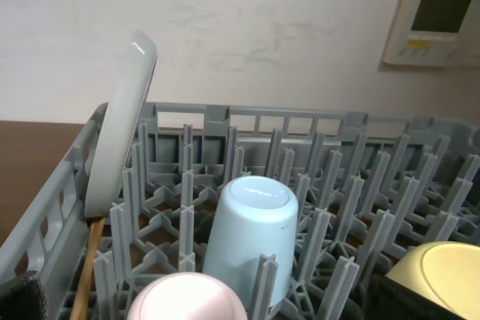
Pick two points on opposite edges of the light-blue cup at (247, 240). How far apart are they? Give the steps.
Physical size ≈ 6.4 cm
Opposite edges: (210, 235), (294, 248)
Size in the image = √((294 − 210)² + (248 − 235)²) = 85 px
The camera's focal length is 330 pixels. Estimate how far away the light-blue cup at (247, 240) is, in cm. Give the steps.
Distance = focal length × physical size ÷ size in the image = 330 × 6.4 ÷ 85 = 24.8 cm
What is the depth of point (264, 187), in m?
0.26
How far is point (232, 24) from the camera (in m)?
0.55
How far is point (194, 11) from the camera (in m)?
0.54
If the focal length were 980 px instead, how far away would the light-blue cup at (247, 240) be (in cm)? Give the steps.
Distance = focal length × physical size ÷ size in the image = 980 × 6.4 ÷ 85 = 73.8 cm
